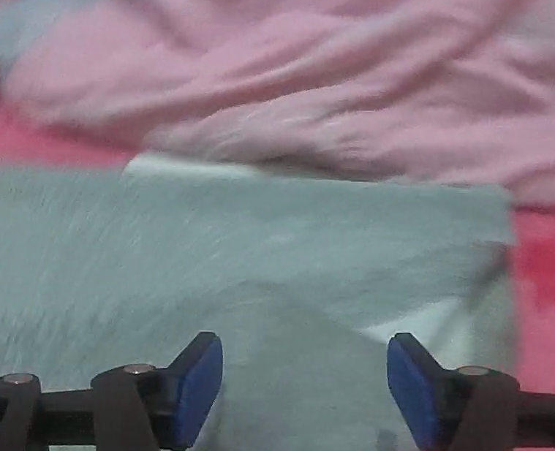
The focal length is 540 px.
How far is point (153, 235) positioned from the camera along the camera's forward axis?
302 millimetres

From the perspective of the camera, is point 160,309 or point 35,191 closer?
point 160,309

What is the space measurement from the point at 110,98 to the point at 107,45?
70 millimetres

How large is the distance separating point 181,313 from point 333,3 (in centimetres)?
25.0

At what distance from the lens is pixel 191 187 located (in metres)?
0.342

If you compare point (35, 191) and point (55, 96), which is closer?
point (35, 191)

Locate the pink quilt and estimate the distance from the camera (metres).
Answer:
(366,46), 0.337 metres

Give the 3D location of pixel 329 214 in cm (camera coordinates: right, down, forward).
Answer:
(3.0, -0.6, 31.4)

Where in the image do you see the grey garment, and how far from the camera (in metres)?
[118,258], 0.286 metres

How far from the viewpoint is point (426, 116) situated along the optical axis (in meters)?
0.328

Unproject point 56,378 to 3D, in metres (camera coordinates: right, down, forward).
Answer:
(-0.095, 0.065, 0.216)

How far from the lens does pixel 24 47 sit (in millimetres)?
450

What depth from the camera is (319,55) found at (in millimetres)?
344

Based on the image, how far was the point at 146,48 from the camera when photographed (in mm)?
422

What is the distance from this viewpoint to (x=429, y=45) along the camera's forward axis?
326 millimetres

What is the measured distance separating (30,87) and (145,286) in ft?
0.851

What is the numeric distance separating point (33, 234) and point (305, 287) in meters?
0.167

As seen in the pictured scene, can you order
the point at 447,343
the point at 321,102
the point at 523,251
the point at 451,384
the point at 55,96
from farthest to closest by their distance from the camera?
the point at 55,96
the point at 321,102
the point at 523,251
the point at 447,343
the point at 451,384

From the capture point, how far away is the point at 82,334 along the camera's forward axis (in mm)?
239
